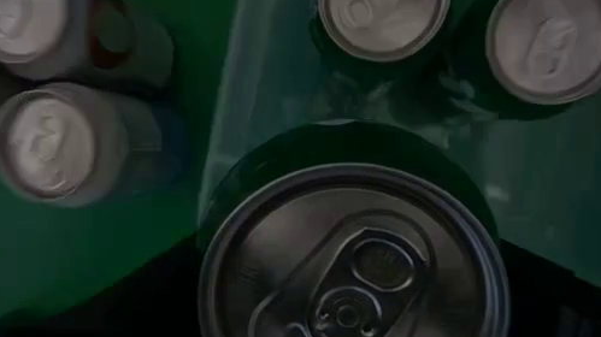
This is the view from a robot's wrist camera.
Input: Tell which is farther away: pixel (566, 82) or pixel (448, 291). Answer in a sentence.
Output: That's pixel (566, 82).
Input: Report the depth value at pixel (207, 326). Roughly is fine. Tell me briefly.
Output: Somewhere near 8 centimeters.
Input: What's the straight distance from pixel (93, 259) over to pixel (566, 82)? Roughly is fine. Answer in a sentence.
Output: It's about 34 centimeters.
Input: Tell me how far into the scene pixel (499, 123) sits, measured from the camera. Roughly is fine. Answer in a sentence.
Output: It's 29 centimeters away.
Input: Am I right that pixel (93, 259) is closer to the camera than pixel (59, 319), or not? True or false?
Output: False
